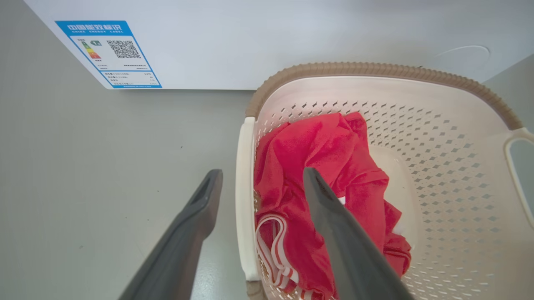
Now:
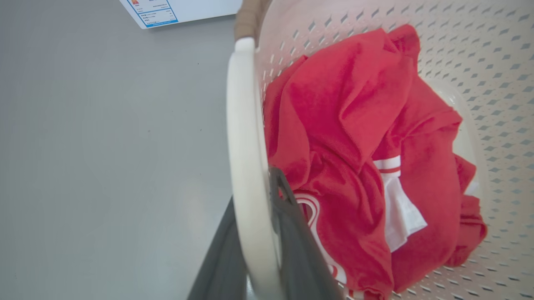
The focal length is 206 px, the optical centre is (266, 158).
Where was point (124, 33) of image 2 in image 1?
[119, 103]
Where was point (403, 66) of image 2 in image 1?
moved
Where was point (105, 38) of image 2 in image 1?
[94, 106]
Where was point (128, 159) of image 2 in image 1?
[93, 287]
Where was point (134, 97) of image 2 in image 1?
[116, 195]
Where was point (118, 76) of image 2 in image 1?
[101, 162]
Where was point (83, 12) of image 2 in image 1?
[73, 66]
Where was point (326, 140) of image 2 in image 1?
moved
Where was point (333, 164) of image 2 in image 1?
moved
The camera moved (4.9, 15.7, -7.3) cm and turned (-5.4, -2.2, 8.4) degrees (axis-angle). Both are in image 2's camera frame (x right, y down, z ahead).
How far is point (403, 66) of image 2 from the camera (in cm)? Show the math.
In image 1: it moved, so can't triangulate
Depth by eye ≈ 16.1 cm
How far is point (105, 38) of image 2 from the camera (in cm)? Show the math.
In image 1: (94, 106)
Lens distortion: too large to triangulate
Depth by eye ≈ 36.9 cm
